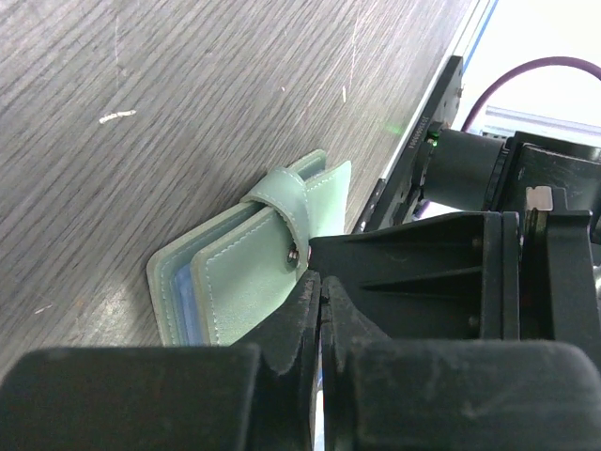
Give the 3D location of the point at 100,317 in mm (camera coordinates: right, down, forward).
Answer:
(-54, 25, 113)

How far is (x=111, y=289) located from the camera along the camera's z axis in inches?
4.47

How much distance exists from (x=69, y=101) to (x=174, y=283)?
58mm

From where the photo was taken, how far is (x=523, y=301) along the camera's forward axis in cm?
11.5

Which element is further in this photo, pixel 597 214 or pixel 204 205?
pixel 597 214

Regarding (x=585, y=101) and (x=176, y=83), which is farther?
(x=585, y=101)

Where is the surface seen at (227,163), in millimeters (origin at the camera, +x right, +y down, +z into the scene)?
(-24, -21, 139)

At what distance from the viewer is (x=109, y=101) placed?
0.096m

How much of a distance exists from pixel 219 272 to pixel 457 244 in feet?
0.281

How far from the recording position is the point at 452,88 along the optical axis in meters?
0.356

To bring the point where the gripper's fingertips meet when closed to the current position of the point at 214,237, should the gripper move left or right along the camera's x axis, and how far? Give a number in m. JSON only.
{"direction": "left", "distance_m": 0.035}

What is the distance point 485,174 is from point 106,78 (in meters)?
0.275

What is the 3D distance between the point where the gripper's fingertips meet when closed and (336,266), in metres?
0.015

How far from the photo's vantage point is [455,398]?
3.0 centimetres

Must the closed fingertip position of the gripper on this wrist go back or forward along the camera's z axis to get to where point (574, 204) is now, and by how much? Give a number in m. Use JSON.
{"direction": "forward", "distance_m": 0.107}

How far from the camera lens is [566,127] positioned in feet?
1.871

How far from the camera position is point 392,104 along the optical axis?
0.867 feet

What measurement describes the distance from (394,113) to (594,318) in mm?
207

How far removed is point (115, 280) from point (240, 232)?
4.0 centimetres

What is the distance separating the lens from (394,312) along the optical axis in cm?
14.1

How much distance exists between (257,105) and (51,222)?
7.6 cm

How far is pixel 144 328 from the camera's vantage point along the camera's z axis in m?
0.129

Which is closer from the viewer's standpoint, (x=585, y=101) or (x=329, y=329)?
(x=329, y=329)

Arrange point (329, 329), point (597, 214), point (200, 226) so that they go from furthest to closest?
point (597, 214) > point (200, 226) > point (329, 329)

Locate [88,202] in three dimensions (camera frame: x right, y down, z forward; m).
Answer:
(-0.050, -0.005, 0.099)

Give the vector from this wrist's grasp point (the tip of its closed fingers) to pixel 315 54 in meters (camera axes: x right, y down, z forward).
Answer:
(-0.001, -0.088, 0.015)

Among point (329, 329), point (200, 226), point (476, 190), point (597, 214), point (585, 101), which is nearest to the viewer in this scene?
point (329, 329)
